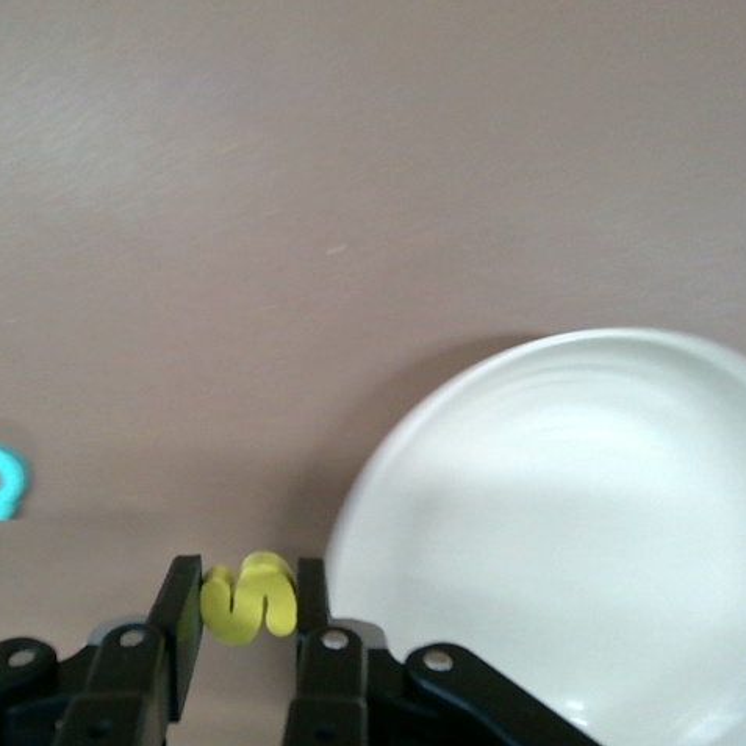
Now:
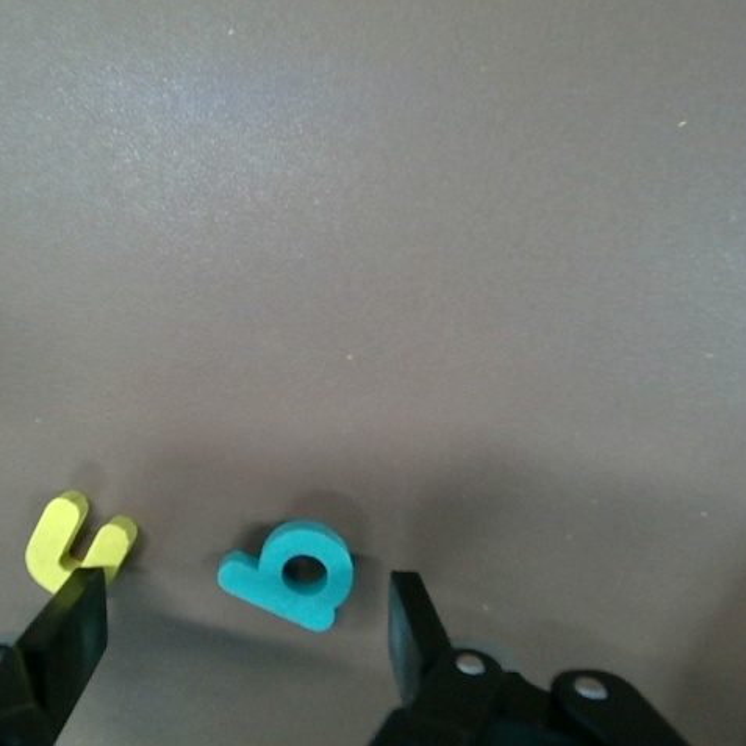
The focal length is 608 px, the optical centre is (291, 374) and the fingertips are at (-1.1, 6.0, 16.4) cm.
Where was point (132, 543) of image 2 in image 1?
out of view
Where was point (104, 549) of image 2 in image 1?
out of view
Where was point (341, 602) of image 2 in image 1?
[13, 498]
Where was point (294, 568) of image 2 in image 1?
out of view
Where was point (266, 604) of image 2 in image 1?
out of view
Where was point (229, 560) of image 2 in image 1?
out of view
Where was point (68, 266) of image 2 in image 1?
out of view
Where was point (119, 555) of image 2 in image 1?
out of view
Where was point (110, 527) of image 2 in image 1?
out of view
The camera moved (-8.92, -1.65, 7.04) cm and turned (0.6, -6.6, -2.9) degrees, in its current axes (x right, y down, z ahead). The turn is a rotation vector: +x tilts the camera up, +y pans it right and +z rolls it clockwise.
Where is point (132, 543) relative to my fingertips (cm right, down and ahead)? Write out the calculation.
In image 1: out of view, so can't triangulate
Depth ≈ 15.7 cm
Right of the camera = (x − centre x) × depth ÷ focal length = (132 − 291) × 15.7 ÷ 608 = -4.1 cm
Down from the camera = (y − centre y) × depth ÷ focal length = (543 − 374) × 15.7 ÷ 608 = 4.4 cm
Offset = (right, down, depth) − fingertips = (-4.1, 4.4, 15.7) − (-1.1, 6.0, 16.4) = (-3.0, -1.6, -0.7) cm
Between the fingers? maybe
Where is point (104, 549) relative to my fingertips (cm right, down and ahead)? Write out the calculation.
In image 1: out of view, so can't triangulate
Depth ≈ 15.4 cm
Right of the camera = (x − centre x) × depth ÷ focal length = (104 − 291) × 15.4 ÷ 608 = -4.7 cm
Down from the camera = (y − centre y) × depth ÷ focal length = (549 − 374) × 15.4 ÷ 608 = 4.4 cm
Offset = (right, down, depth) − fingertips = (-4.7, 4.4, 15.4) − (-1.1, 6.0, 16.4) = (-3.6, -1.6, -1.0) cm
Between the fingers? maybe
